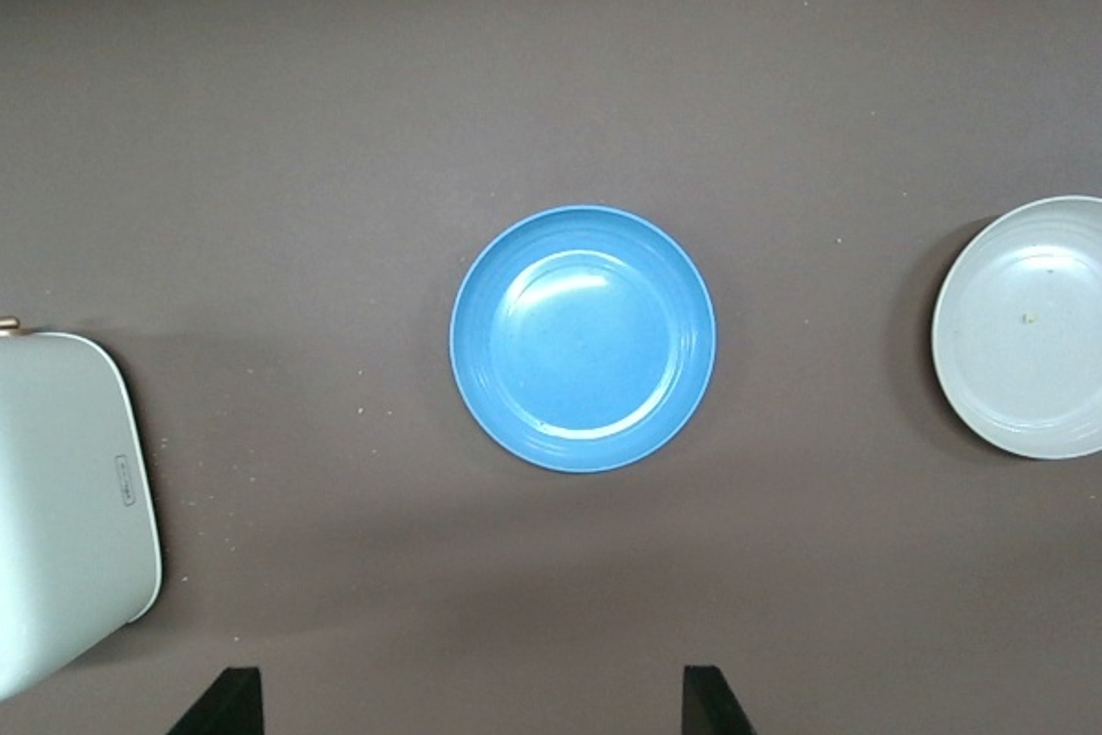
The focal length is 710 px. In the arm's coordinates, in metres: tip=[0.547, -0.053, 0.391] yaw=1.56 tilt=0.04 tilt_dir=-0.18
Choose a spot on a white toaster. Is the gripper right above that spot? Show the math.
White toaster: at (30, 421)
Where the gripper would land: (510, 428)
Error right in the image ≈ -0.291 m
Error up in the image ≈ 0.026 m
Image right, in the arm's axes = (cos(yaw), sin(yaw)) = (cos(1.56), sin(1.56)) = (0.011, 1.000)
Image up, in the arm's axes = (-sin(yaw), cos(yaw)) = (-1.000, 0.011)
Move = error right · image right + error up · image up = -0.291 · (0.011, 1.000) + 0.026 · (-1.000, 0.011) = (-0.029, -0.291) m
Goal = tip + move = (0.547, -0.053) + (-0.029, -0.291) = (0.518, -0.344) m
Distance to move = √((-0.029)² + (-0.291)²) = 0.292 m
Lined up (within 0.02 m)? 0.292 ≥ 0.02, so no
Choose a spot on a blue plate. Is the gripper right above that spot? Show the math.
Blue plate: at (581, 331)
Where the gripper would land: (510, 428)
Error right in the image ≈ 0.055 m
Error up in the image ≈ 0.073 m
Image right, in the arm's axes = (cos(yaw), sin(yaw)) = (cos(1.56), sin(1.56)) = (0.011, 1.000)
Image up, in the arm's axes = (-sin(yaw), cos(yaw)) = (-1.000, 0.011)
Move = error right · image right + error up · image up = 0.055 · (0.011, 1.000) + 0.073 · (-1.000, 0.011) = (-0.072, 0.056) m
Goal = tip + move = (0.547, -0.053) + (-0.072, 0.056) = (0.475, 0.003) m
Distance to move = √((-0.072)² + 0.056²) = 0.091 m
Lined up (within 0.02 m)? 0.091 ≥ 0.02, so no
